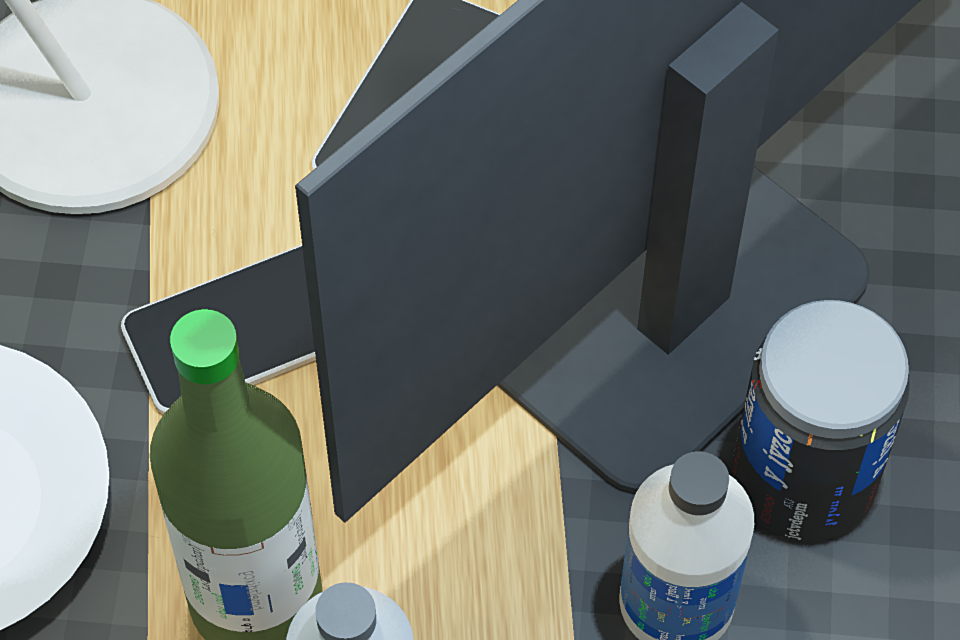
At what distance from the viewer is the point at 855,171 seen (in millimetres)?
1507

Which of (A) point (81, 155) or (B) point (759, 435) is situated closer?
(B) point (759, 435)

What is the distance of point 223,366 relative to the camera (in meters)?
1.102

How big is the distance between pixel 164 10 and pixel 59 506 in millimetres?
347

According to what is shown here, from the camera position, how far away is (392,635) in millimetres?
1225

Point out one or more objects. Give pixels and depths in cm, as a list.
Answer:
- bottle [685,551]: 124.6 cm
- monitor [562,211]: 122.7 cm

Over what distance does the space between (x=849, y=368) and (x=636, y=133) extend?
0.565 ft

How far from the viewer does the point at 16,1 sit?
4.571 ft

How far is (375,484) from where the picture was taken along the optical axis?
50.28 inches

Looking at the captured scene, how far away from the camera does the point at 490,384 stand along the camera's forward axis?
1312mm

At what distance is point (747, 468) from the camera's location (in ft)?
4.430

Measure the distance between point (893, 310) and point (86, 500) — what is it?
1.617ft

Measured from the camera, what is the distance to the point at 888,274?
1.470m

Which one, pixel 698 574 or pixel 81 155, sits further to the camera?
pixel 81 155

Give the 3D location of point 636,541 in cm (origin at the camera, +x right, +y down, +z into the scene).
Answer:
(8.2, 11.6, 126.3)

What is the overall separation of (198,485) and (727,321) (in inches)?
15.71

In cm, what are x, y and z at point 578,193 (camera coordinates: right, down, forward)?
(5.0, -6.4, 122.8)

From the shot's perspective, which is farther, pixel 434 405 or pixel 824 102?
pixel 824 102
